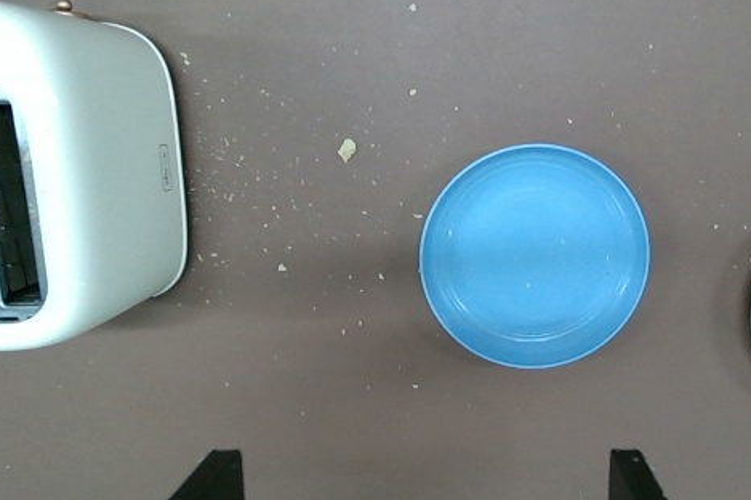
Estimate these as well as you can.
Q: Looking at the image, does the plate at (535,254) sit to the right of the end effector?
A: yes
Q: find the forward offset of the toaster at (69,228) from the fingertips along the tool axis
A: 23 centimeters
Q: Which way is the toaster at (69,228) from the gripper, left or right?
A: left
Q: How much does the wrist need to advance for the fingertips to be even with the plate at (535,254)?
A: 39 centimeters
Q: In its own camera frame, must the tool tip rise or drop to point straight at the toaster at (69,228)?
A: up
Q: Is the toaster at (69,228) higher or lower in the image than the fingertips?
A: higher
